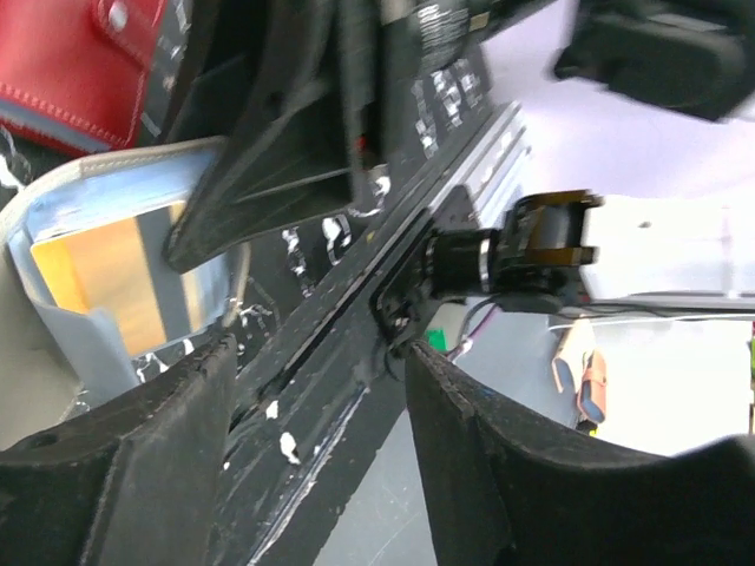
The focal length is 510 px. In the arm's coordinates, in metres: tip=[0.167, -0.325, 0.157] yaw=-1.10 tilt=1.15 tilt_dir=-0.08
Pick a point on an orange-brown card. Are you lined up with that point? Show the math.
Orange-brown card: pixel (112, 277)
Going straight down, the gripper lands at: (137, 330)
Gap right in the picture ≈ -0.020 m
Gap up in the picture ≈ 0.021 m
Picture right, in the arm's axes = (cos(yaw), sin(yaw)) = (cos(-1.10), sin(-1.10)) = (0.454, -0.891)
Picture up, in the arm's axes = (-sin(yaw), cos(yaw)) = (0.891, 0.454)
Move = gap right * picture right + gap up * picture up = -0.020 * (0.454, -0.891) + 0.021 * (0.891, 0.454) = (0.010, 0.027) m
New position = tip + move = (0.167, -0.325) + (0.010, 0.027) = (0.177, -0.298) m
Distance to move = sqrt(0.010^2 + 0.027^2) = 0.029 m
Lined up (within 0.02 m)? 0.029 >= 0.02, so no
